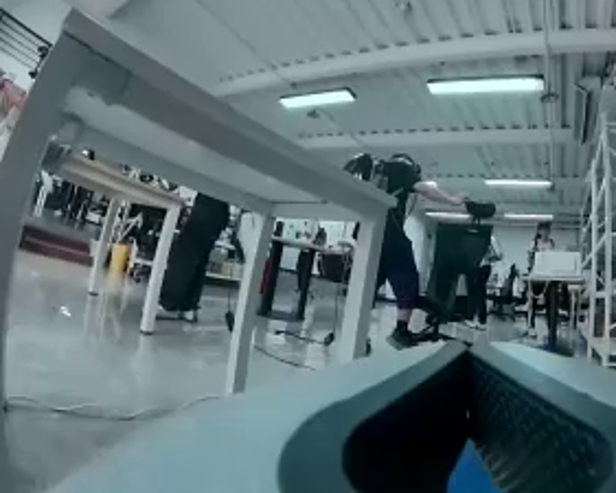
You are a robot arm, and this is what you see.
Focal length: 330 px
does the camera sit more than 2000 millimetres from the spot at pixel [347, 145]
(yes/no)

yes

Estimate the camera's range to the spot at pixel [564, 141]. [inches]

about 120.3 inches

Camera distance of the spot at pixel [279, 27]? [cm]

about 331.6 centimetres

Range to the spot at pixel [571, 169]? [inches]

about 131.6 inches

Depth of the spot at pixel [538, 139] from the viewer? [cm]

about 328.2 centimetres

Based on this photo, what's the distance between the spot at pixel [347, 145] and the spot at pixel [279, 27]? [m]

about 2.164 metres

